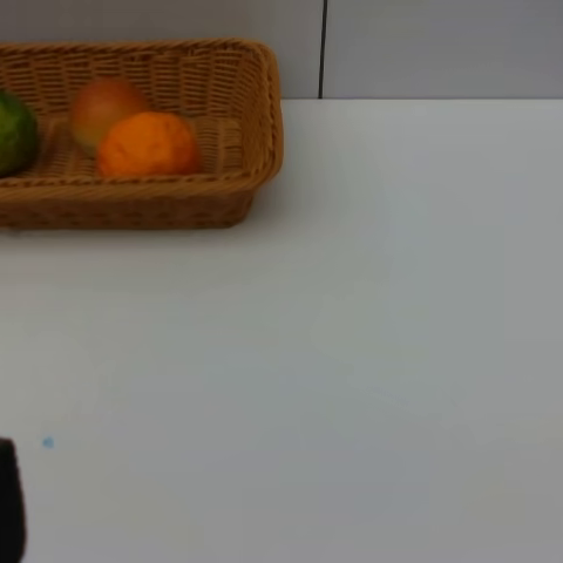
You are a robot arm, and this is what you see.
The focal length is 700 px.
Is the width of the orange at (150, 143) small enough for fingers that open to 21 mm? (Y/N) -> N
hey, quick one: which side does the orange at (150, 143) need to scoot toward to be centred horizontally in the picture? -> right
Relative to the orange at (150, 143), how far left/right, up/down and forward/back is the orange-tan basket at (221, 82), using the camera's directions? (in millimetres) Count right and up and forward as positive. -> [40, 75, 114]
